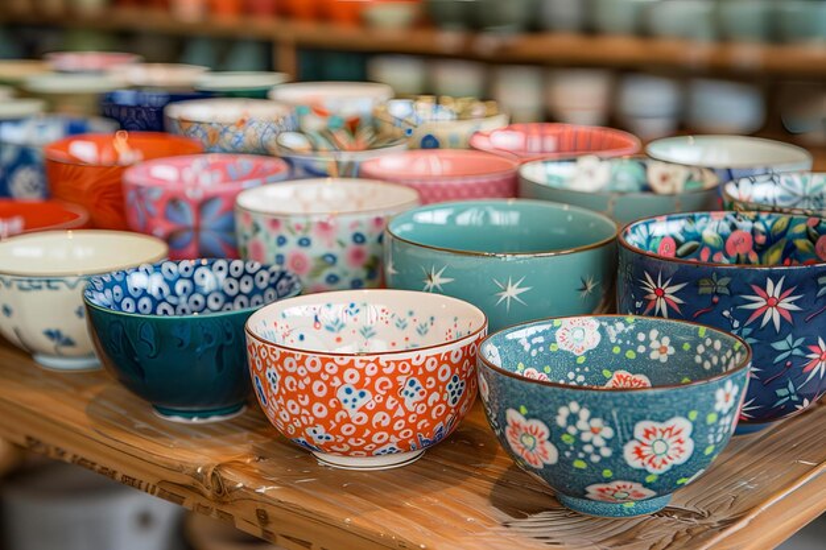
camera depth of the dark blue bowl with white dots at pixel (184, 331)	36.6 in.
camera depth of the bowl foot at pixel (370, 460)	35.3 in.
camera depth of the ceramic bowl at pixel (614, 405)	31.3 in.
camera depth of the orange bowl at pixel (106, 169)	48.1 in.
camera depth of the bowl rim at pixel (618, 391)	31.3 in.
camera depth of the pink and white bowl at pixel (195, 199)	44.6 in.
